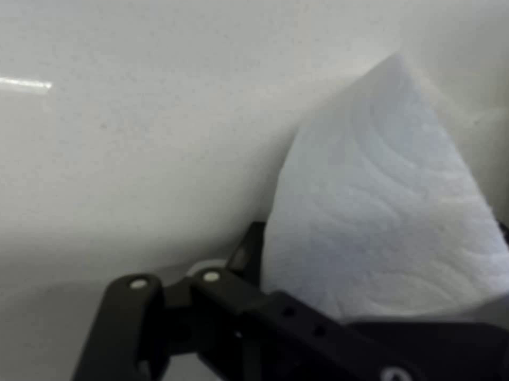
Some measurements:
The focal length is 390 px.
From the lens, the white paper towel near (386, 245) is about 12.2 cm away.
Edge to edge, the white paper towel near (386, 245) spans 7.5 cm.
